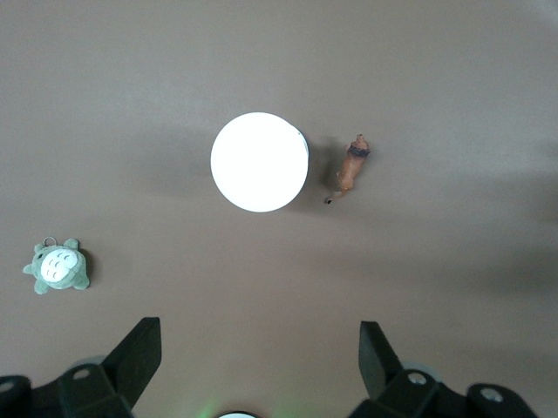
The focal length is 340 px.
In the depth comparison of point (x=29, y=279) and point (x=217, y=14), the closer one is point (x=217, y=14).
The camera depth at the lion statue @ (x=351, y=166) is 22 inches.
The Euclidean distance from point (x=49, y=221) to point (x=189, y=160) measures 12 inches.
Along the camera's viewing axis, point (x=330, y=383) is 27 inches out.
From point (x=29, y=279) to the lion statue @ (x=351, y=166) it is 26 inches.
